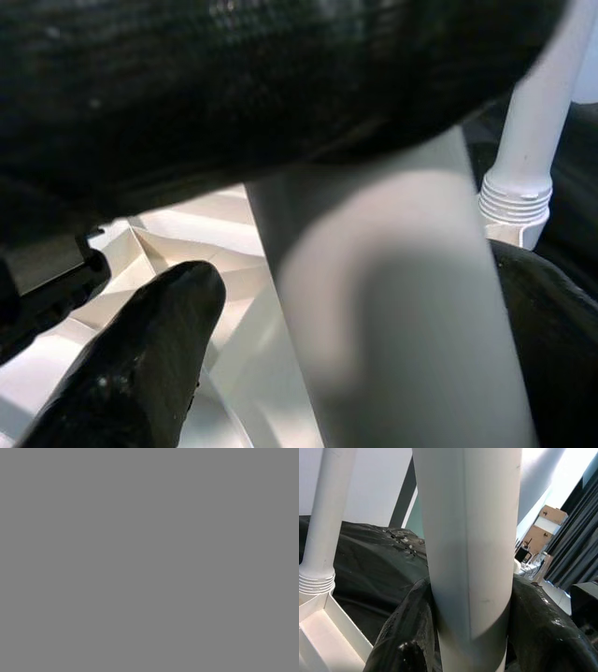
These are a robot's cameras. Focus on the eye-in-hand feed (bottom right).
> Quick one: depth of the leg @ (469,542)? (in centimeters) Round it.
6 cm
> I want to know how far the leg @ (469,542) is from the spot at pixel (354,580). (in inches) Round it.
14 in
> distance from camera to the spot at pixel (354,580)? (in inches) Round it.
14 in
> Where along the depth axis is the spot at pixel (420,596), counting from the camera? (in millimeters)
72 mm
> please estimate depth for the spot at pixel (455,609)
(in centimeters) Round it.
7 cm
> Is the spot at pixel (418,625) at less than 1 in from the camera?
nope
